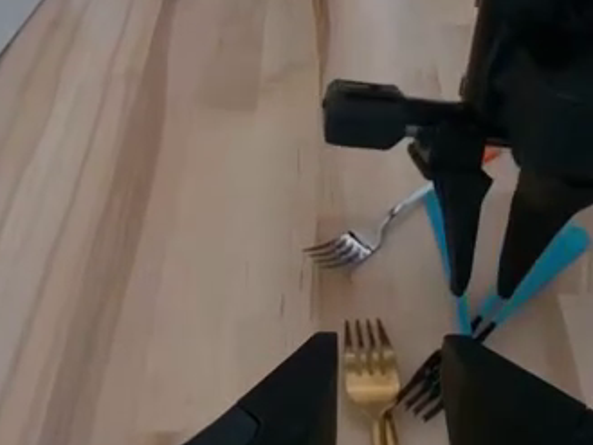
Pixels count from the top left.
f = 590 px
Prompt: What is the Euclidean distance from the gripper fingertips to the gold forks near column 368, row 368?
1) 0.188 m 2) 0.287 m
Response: 1) 0.188 m

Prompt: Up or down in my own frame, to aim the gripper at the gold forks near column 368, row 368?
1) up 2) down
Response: 2) down

